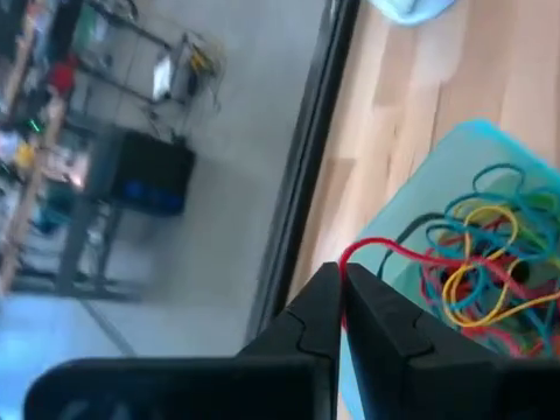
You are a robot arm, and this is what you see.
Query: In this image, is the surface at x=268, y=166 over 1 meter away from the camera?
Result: Yes.
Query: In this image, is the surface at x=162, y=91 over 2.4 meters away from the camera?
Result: Yes.
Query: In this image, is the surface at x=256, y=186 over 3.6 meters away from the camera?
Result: No.
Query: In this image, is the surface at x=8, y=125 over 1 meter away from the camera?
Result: Yes.
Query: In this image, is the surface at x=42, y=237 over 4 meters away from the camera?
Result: No.
